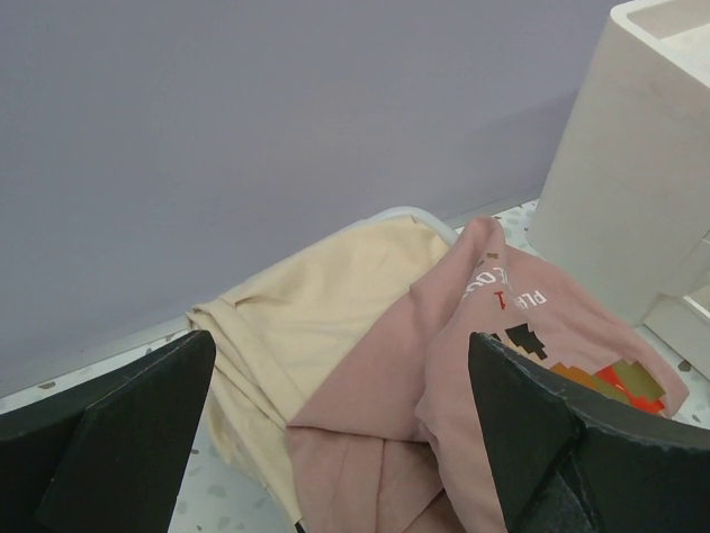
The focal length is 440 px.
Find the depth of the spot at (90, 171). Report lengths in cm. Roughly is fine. 37 cm
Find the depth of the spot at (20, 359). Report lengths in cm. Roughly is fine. 49 cm
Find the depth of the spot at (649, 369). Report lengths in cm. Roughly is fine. 31 cm
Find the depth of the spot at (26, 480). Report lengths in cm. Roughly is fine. 7 cm
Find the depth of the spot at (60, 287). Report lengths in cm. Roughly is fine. 44 cm
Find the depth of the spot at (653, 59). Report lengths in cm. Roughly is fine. 35 cm
